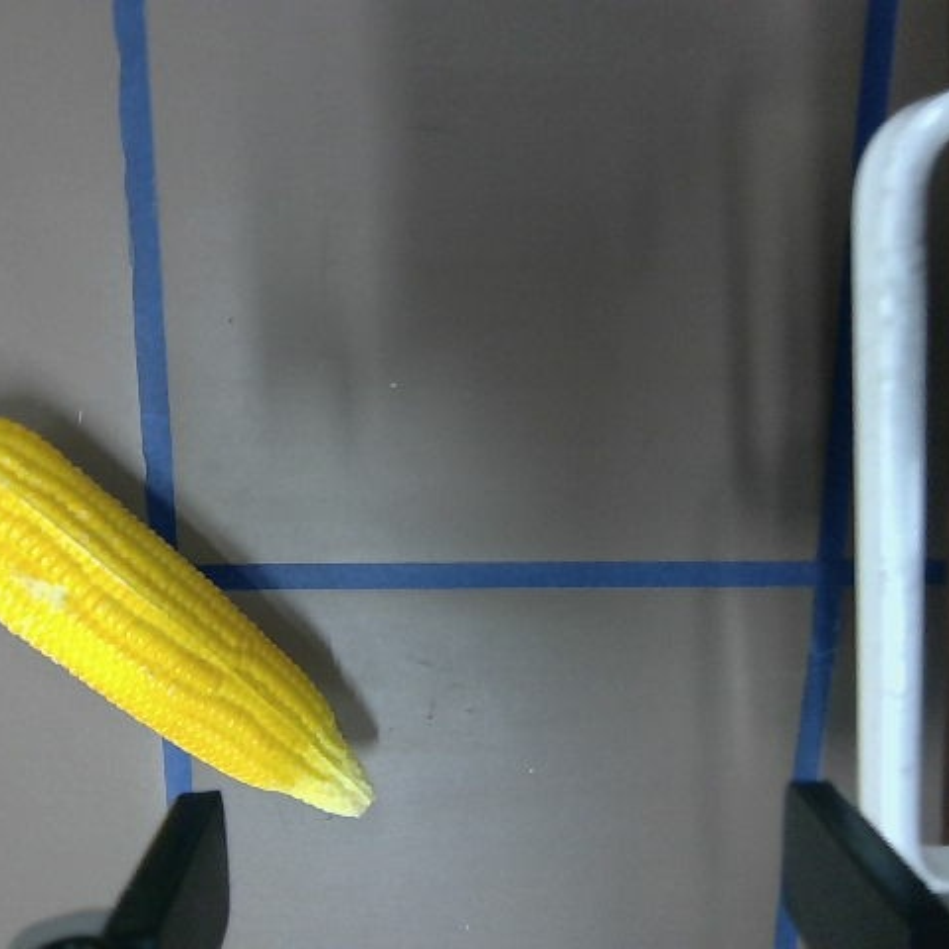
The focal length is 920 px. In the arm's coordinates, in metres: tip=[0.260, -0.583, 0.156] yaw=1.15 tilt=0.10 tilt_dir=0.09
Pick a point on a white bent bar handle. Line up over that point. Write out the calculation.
White bent bar handle: pixel (888, 212)
Where the gripper would land: (439, 540)
Error right in the image: about 0.073 m
Error up in the image: about 0.101 m
Image right, in the arm's axes = (cos(yaw), sin(yaw)) = (cos(1.15), sin(1.15)) = (0.408, 0.913)
Image up, in the arm's axes = (-sin(yaw), cos(yaw)) = (-0.913, 0.408)
Move = error right * image right + error up * image up = 0.073 * (0.408, 0.913) + 0.101 * (-0.913, 0.408) = (-0.062, 0.108) m
Target = tip + move = (0.260, -0.583) + (-0.062, 0.108) = (0.198, -0.475) m
Length of the move = sqrt((-0.062)^2 + 0.108^2) = 0.125 m
Already lined up (within 0.02 m)? 0.125 >= 0.02, so no
